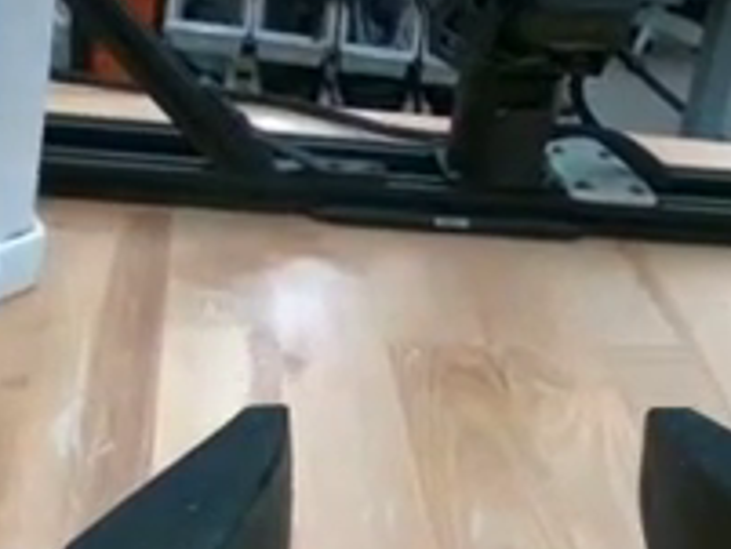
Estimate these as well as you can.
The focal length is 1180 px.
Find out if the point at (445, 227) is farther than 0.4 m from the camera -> Yes
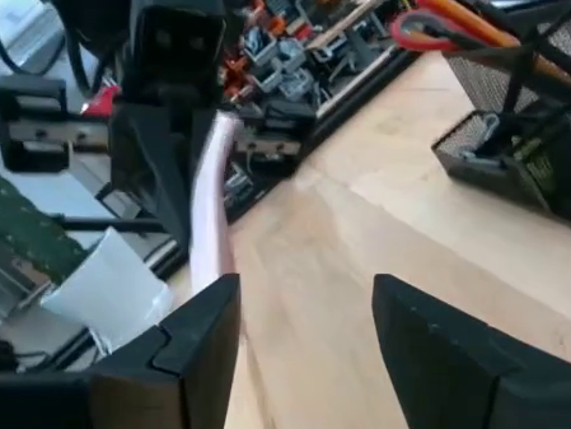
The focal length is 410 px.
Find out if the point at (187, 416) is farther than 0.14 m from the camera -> No
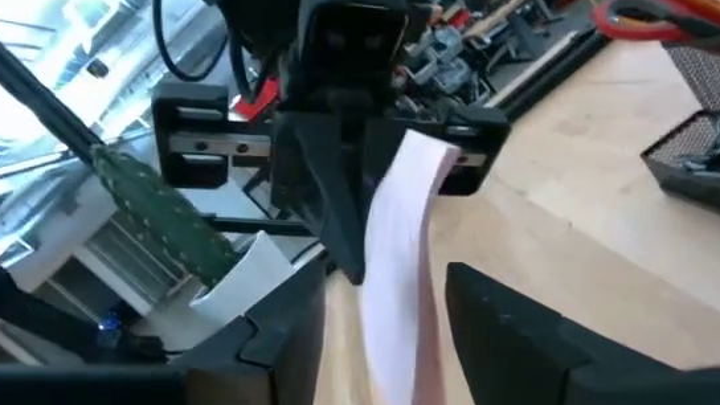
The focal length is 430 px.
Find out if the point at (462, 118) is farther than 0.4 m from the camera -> No
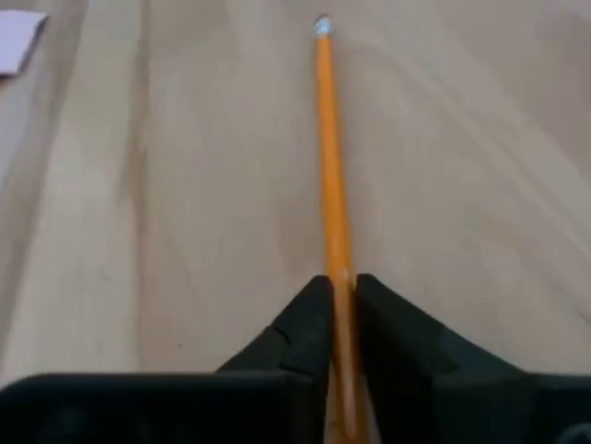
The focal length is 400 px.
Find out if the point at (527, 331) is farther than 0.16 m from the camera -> No
